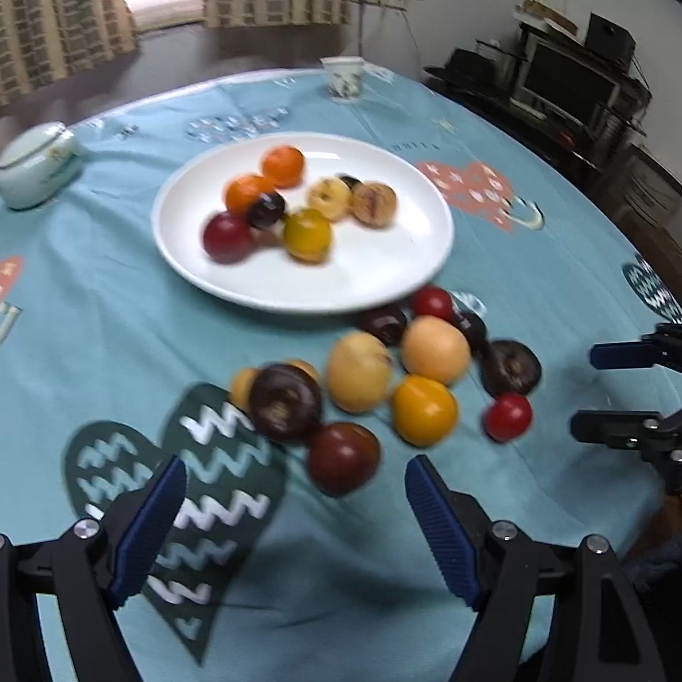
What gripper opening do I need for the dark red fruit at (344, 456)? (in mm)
39 mm

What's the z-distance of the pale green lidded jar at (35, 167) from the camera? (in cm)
29.8 cm

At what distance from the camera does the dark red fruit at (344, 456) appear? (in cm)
16.6 cm

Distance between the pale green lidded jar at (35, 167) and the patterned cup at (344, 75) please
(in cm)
47.6 cm

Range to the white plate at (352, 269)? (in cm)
26.4 cm

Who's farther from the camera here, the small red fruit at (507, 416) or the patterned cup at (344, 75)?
the patterned cup

